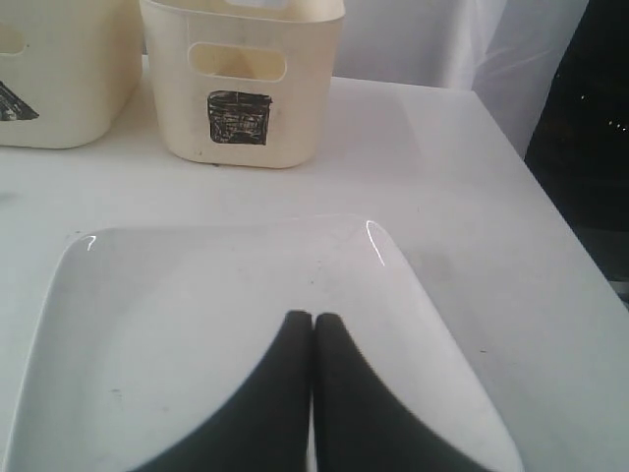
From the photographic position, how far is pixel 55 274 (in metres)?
0.342

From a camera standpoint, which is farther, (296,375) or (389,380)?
(389,380)

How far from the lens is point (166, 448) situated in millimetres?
259

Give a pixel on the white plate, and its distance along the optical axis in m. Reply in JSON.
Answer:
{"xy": [197, 315], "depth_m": 0.337}

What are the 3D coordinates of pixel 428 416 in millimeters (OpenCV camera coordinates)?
(68, 118, 289)

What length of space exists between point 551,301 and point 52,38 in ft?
1.459

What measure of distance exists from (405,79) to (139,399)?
2.164ft

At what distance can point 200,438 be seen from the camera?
0.066 metres

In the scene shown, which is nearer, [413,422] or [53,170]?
[413,422]

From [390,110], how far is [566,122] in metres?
0.435

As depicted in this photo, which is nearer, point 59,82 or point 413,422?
point 413,422

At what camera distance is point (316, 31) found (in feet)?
1.264

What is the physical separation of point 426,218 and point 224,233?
192 mm

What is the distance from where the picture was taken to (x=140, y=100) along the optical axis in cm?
61.0

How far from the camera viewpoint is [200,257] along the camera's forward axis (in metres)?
0.383

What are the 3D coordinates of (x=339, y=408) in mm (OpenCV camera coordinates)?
(4, 30, 76)

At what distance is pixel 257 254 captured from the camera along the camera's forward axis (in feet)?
1.291

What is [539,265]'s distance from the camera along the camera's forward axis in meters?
0.423
